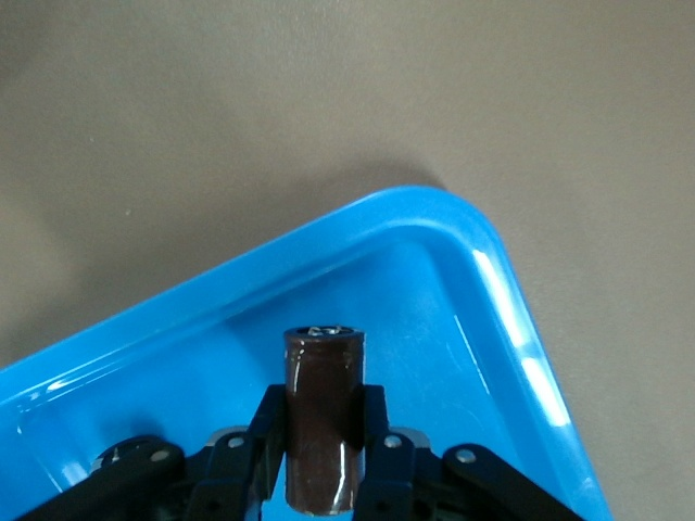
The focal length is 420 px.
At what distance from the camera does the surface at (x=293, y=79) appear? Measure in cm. 16.7 cm
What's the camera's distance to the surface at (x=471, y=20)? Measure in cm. 16.0 cm
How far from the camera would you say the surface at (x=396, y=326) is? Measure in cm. 18.7 cm
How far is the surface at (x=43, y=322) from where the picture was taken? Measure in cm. 19.4 cm
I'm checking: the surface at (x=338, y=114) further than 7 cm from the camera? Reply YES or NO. YES
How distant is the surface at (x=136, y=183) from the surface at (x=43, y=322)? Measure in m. 0.081 m
